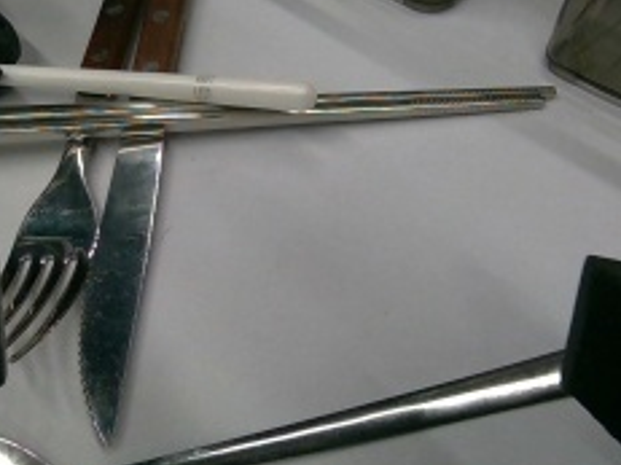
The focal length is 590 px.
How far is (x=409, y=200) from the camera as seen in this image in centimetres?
16.5

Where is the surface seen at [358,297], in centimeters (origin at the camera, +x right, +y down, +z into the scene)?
(1.1, 1.6, 14.7)

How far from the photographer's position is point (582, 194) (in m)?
0.168

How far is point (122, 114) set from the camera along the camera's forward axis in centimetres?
17.2

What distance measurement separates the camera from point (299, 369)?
13.5 cm

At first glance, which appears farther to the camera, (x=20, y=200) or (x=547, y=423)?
(x=20, y=200)

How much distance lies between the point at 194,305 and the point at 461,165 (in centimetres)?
8.5

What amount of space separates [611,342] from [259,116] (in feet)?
0.382

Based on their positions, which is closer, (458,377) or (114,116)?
(458,377)

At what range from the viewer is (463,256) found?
0.507 ft

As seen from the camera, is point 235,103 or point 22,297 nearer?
point 22,297

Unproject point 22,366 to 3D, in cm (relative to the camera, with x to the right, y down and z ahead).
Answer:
(-6.9, 3.2, 13.2)

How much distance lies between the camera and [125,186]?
0.527 feet

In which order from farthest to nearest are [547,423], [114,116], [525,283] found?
[114,116], [525,283], [547,423]

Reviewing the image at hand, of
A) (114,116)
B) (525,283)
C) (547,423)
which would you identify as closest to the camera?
(547,423)

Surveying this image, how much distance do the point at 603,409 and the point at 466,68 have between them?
136 millimetres

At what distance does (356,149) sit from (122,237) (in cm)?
7.3

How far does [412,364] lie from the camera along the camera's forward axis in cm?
13.7

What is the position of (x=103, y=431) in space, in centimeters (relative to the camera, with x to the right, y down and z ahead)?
(-4.5, 4.3, 12.3)

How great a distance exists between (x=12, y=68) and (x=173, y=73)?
0.053 meters

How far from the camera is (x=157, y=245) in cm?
15.5

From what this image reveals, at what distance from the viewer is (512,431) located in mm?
129

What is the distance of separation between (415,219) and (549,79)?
0.241 ft
